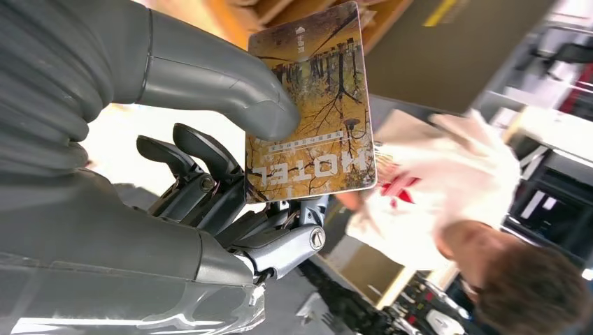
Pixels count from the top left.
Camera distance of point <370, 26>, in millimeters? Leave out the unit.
315
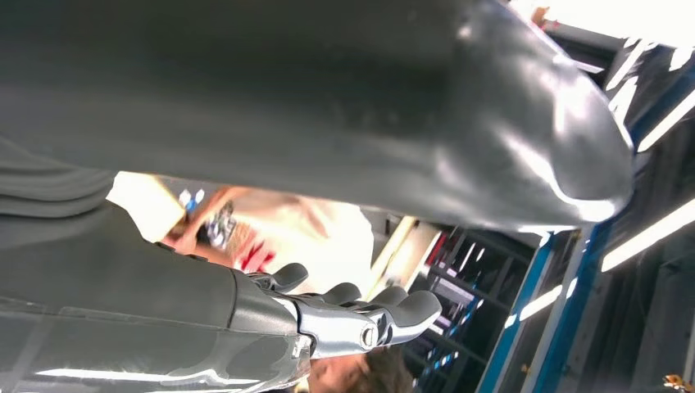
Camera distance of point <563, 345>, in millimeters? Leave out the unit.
3319
